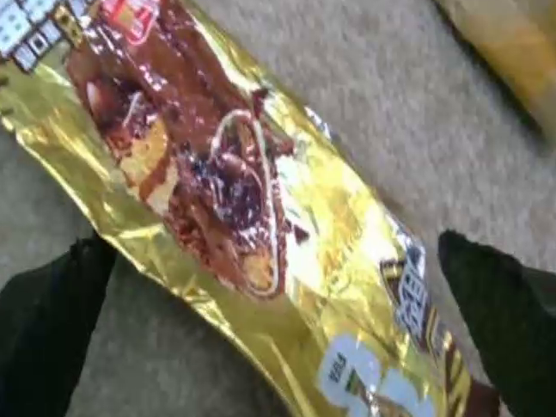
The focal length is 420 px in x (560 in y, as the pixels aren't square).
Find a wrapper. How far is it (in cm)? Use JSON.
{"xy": [192, 162], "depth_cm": 12.3}
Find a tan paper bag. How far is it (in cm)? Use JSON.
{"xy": [553, 9], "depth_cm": 14.4}
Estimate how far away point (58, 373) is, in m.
0.091
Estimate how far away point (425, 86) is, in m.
0.162
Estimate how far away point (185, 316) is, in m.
0.121
